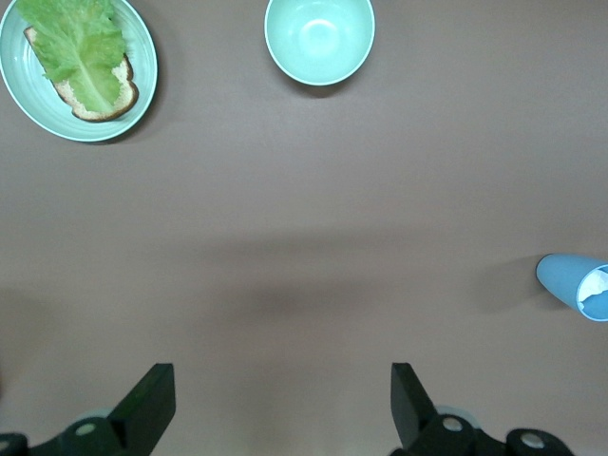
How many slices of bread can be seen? Just one
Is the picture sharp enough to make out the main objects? Yes, the main objects are clear enough to make out.
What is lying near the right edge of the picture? A blue cup lying on its side.
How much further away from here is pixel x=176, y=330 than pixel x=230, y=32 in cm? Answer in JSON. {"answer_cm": 9}
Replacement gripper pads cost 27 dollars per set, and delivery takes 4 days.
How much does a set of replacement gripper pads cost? 27 dollars
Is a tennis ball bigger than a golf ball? Yes, a tennis ball is bigger than a golf ball.
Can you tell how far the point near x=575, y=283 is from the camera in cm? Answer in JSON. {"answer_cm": 48}
